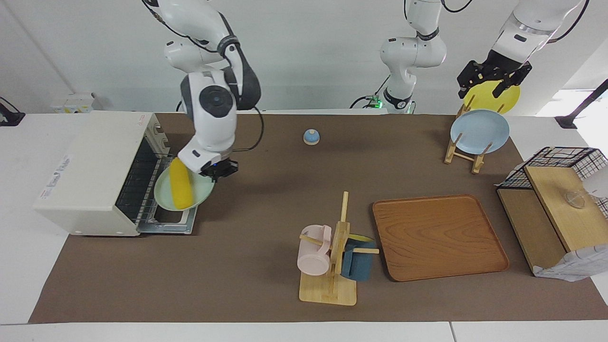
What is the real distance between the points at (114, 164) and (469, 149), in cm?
119.7
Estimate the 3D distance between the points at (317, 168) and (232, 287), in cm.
49.2
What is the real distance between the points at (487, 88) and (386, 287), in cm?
84.0
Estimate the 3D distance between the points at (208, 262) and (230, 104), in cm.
51.9
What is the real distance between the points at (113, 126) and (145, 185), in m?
0.21
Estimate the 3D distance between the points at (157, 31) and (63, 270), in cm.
125.2
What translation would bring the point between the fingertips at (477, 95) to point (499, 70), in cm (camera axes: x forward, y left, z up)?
-8.4, -0.1, 3.5
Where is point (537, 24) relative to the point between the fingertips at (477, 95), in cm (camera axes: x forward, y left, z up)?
-20.9, 1.3, 7.6
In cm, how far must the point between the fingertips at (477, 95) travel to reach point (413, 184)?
38.6
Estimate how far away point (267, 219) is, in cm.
96.1
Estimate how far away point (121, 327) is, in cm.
77.0
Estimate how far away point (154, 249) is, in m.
0.89
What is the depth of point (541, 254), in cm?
88.9
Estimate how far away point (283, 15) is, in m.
1.51
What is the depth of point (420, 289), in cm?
84.0
